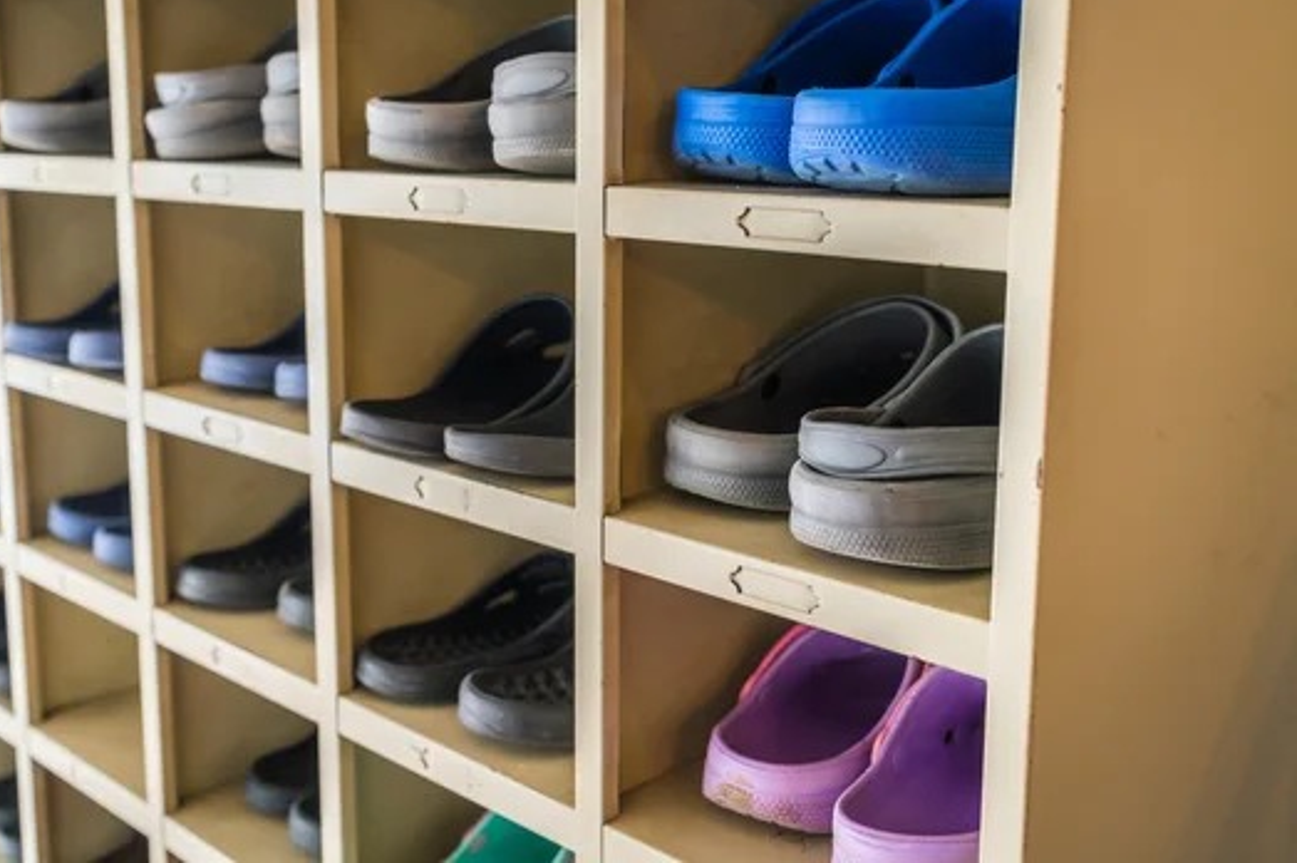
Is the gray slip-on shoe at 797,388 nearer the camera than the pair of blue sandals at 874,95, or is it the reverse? The pair of blue sandals
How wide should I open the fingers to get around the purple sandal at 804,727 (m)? Approximately 0.1 m
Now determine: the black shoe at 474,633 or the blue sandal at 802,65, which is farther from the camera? The black shoe
